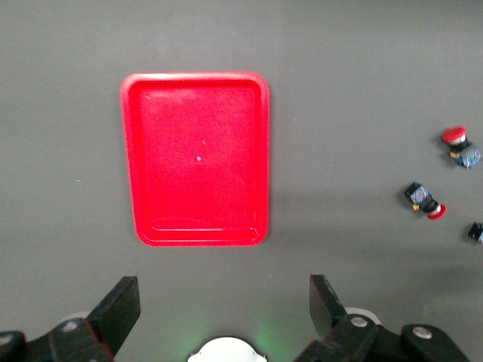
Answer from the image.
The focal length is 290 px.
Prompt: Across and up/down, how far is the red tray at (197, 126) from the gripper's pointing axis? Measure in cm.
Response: 8.0 cm left, then 13.8 cm up

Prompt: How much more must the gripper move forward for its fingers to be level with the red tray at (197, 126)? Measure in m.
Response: 0.412 m

